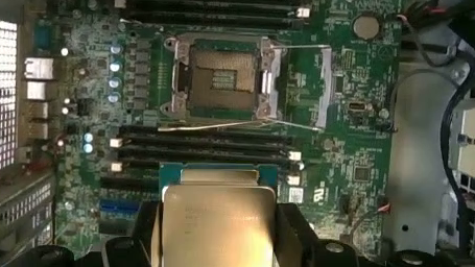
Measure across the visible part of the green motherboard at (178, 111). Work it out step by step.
Actual size ≈ 27.5 cm
Edge pixels: (63, 111), (388, 111)
Apparent size = 388 − 63 = 325 px
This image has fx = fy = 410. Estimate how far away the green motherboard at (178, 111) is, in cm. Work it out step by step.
Distance = focal length × actual size ÷ apparent size = 410 × 27.5 ÷ 325 = 34.7 cm
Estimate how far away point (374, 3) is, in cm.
33.8
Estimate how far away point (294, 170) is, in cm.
33.6
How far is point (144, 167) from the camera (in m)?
0.358
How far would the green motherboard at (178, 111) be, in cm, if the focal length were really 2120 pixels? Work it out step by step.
Distance = focal length × actual size ÷ apparent size = 2120 × 27.5 ÷ 325 = 179.4 cm
